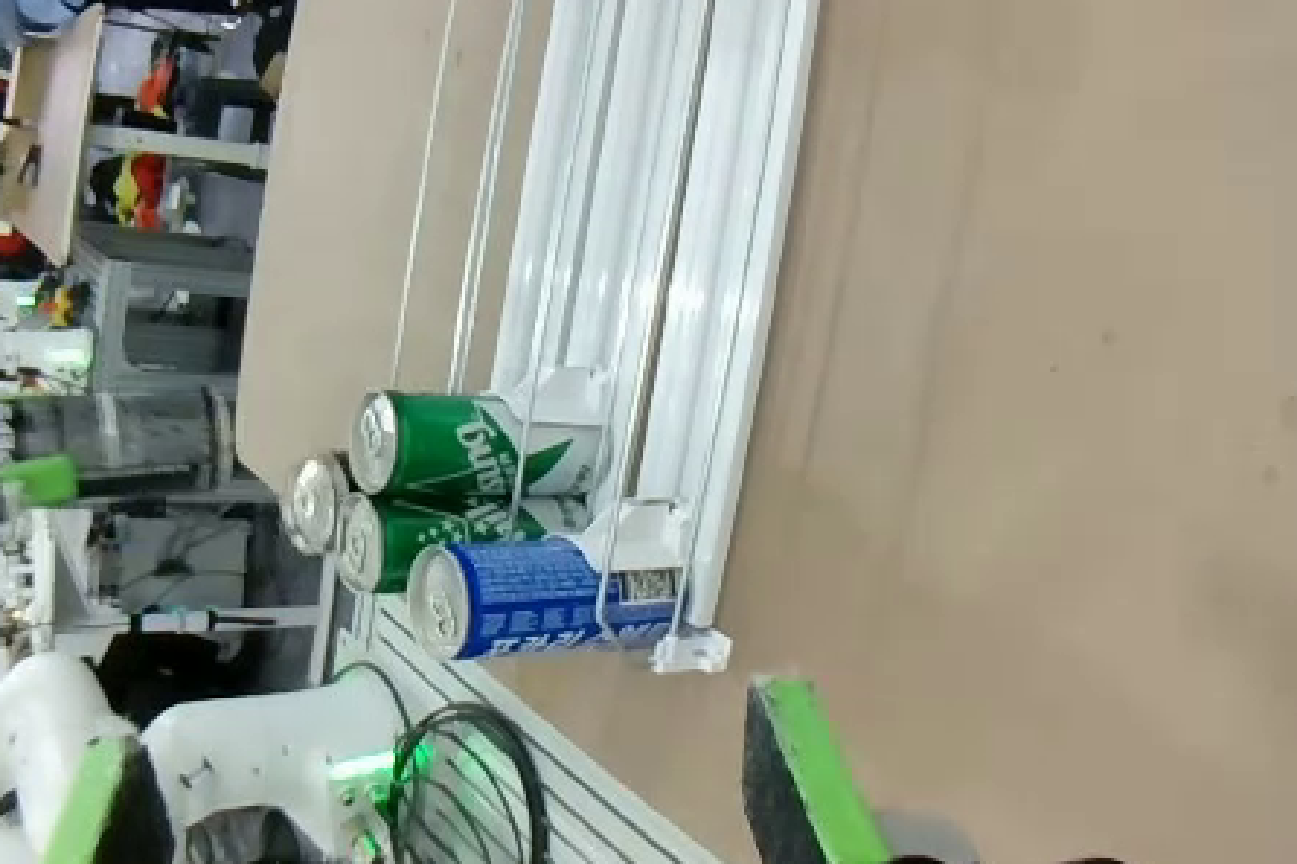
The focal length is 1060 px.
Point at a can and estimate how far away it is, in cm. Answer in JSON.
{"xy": [484, 600], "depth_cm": 44.8}
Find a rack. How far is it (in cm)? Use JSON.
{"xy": [652, 91], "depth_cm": 55.5}
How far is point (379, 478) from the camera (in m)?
0.51
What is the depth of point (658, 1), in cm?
55.2
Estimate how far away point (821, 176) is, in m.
0.47
